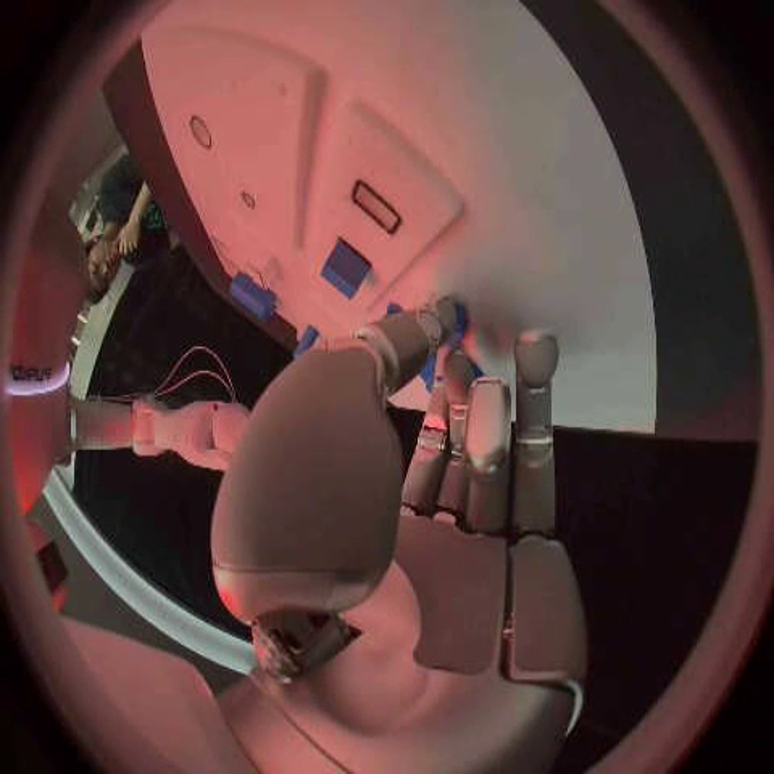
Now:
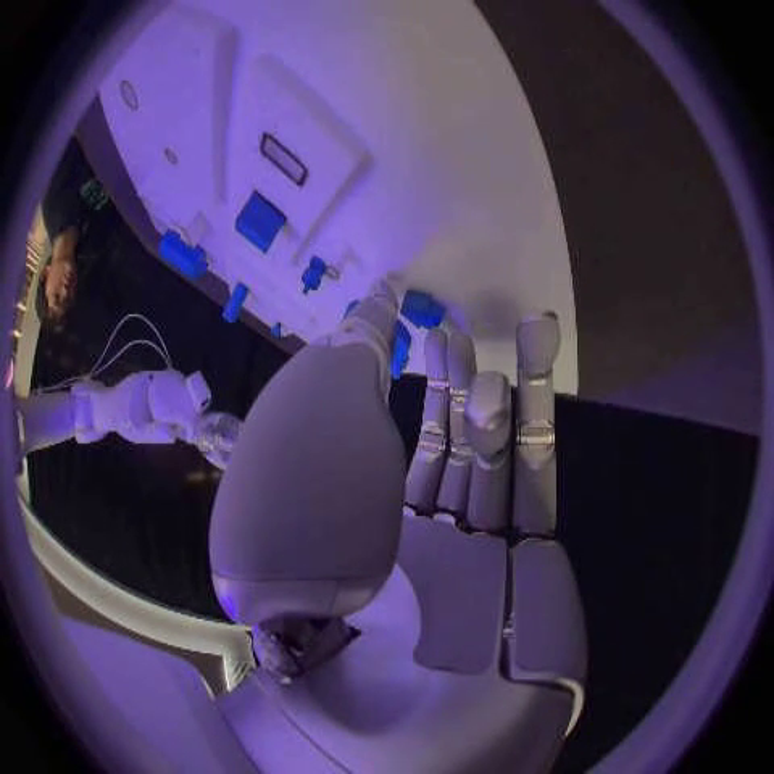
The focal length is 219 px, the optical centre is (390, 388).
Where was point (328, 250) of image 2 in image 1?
[410, 298]
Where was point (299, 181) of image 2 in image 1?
[390, 229]
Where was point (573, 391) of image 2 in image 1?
[648, 429]
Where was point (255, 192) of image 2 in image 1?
[340, 239]
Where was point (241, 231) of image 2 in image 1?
[326, 277]
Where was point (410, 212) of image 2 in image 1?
[501, 261]
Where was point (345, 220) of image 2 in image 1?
[433, 269]
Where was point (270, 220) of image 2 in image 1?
[356, 267]
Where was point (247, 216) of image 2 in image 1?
[333, 263]
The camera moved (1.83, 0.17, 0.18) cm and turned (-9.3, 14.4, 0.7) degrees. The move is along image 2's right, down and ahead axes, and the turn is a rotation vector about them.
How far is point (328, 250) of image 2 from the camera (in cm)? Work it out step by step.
Match in image 1: (410, 298)
Lens distortion: too large to triangulate
Estimated depth ≈ 12.5 cm
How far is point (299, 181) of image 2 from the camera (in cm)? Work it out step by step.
Match in image 1: (390, 229)
Lens distortion: too large to triangulate
Estimated depth ≈ 7.5 cm
